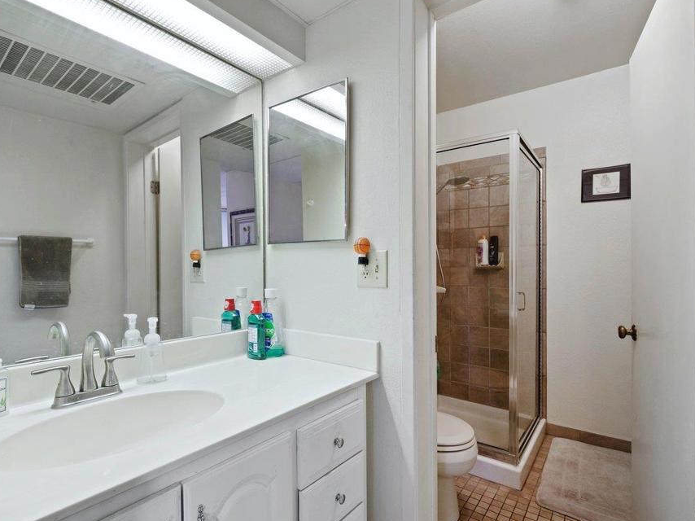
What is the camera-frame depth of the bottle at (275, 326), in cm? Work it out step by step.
Edge pixels: (272, 288), (276, 357)
Actual size across the line of sight ≈ 27.4 cm
Size in pixels = √((276 - 272)² + (357 - 288)²) = 69 px
Focal length ≈ 350 px
Distance from the camera = focal length · actual size / size in pixels = 350 · 27.4 / 69 = 139.0 cm
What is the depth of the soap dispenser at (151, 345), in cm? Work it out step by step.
Edge pixels: (153, 316), (152, 383)
Actual size across the line of sight ≈ 20.3 cm
Size in pixels = √((153 - 152)² + (383 - 316)²) = 67 px
Distance from the camera = focal length · actual size / size in pixels = 350 · 20.3 / 67 = 106.0 cm
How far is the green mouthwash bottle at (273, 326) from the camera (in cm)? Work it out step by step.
Edge pixels: (272, 288), (276, 357)
Actual size across the line of sight ≈ 27.5 cm
Size in pixels = √((276 - 272)² + (357 - 288)²) = 69 px
Distance from the camera = focal length · actual size / size in pixels = 350 · 27.5 / 69 = 139.5 cm
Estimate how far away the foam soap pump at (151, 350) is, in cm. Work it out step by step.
Edge pixels: (156, 316), (149, 383)
Actual size across the line of sight ≈ 20.4 cm
Size in pixels = √((156 - 149)² + (383 - 316)²) = 67 px
Distance from the camera = focal length · actual size / size in pixels = 350 · 20.4 / 67 = 106.6 cm
